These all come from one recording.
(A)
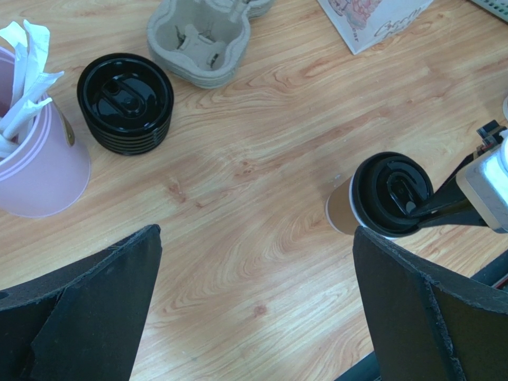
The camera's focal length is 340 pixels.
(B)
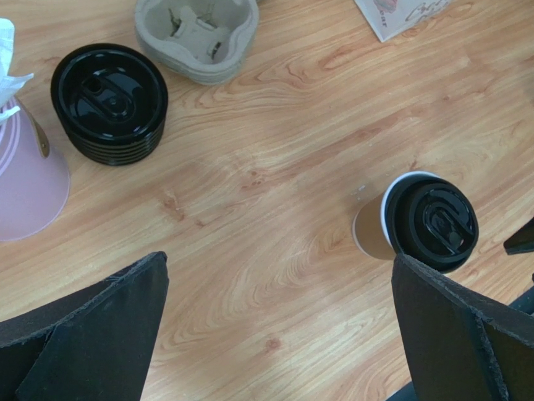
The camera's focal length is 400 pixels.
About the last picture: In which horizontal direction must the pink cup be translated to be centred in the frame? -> Right
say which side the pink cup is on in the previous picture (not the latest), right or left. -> Left
